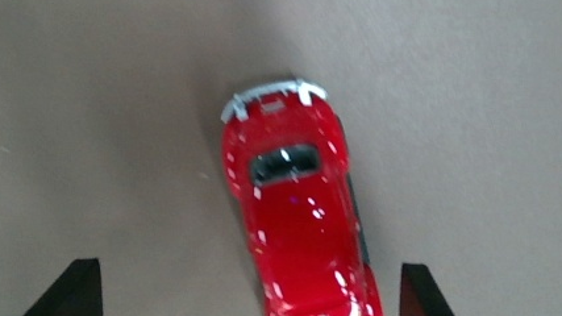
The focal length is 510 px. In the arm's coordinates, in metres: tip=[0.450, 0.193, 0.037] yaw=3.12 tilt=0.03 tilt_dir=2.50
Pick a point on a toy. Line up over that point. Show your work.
Toy: pixel (300, 225)
Spot straight below the gripper: (256, 253)
Offset right in the picture ≈ 0.015 m
Offset up in the picture ≈ 0.010 m
Picture right, in the arm's axes = (cos(yaw), sin(yaw)) = (cos(3.12), sin(3.12)) = (-1.000, 0.022)
Picture up, in the arm's axes = (-sin(yaw), cos(yaw)) = (-0.022, -1.000)
Move = offset right × picture right + offset up × picture up = 0.015 × (-1.000, 0.022) + 0.010 × (-0.022, -1.000) = (-0.015, -0.010) m
New position = tip + move = (0.450, 0.193) + (-0.015, -0.010) = (0.435, 0.183) m
Distance to move = √((-0.015)² + (-0.010)²) = 0.018 m
Already lined up (within 0.02 m)? 0.018 < 0.02, so yes
